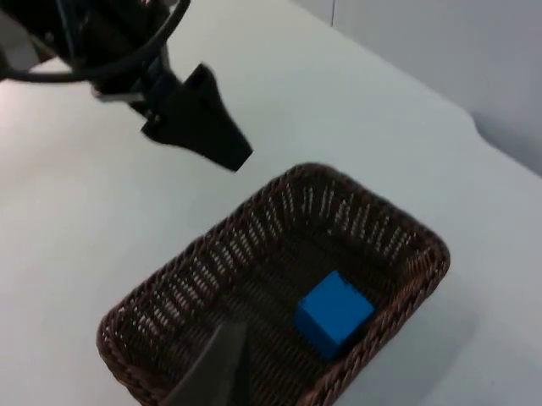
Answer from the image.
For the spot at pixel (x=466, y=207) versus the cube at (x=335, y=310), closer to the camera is the cube at (x=335, y=310).
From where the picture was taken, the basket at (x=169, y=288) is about 48 cm away.
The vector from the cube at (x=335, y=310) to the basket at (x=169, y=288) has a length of 15 cm.
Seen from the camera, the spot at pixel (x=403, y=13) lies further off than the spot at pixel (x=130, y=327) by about 25 cm.
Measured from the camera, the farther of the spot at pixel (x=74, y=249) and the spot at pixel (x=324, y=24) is the spot at pixel (x=324, y=24).
